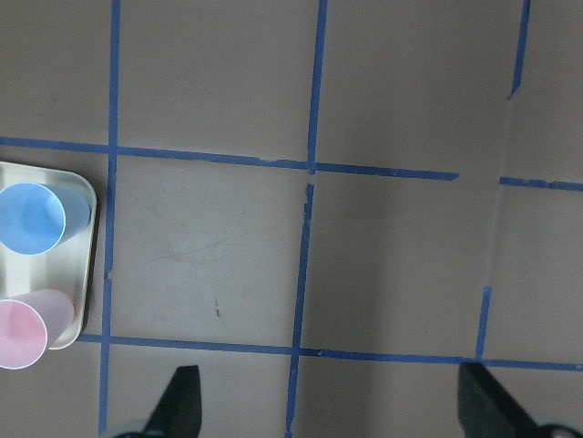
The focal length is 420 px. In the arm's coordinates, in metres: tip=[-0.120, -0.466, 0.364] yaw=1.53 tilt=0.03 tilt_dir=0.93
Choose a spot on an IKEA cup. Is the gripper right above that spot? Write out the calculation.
IKEA cup: at (35, 317)
Spot straight below the gripper: (295, 229)
Error right in the image ≈ -0.296 m
Error up in the image ≈ -0.087 m
Image right, in the arm's axes = (cos(yaw), sin(yaw)) = (cos(1.53), sin(1.53)) = (0.041, 0.999)
Image up, in the arm's axes = (-sin(yaw), cos(yaw)) = (-0.999, 0.041)
Move = error right × image right + error up × image up = -0.296 × (0.041, 0.999) + (-0.087) × (-0.999, 0.041) = (0.075, -0.299) m
New position = tip + move = (-0.120, -0.466) + (0.075, -0.299) = (-0.045, -0.765) m
Distance to move = √(0.075² + (-0.299)²) = 0.308 m
Lined up (within 0.02 m)? 0.308 ≥ 0.02, so no
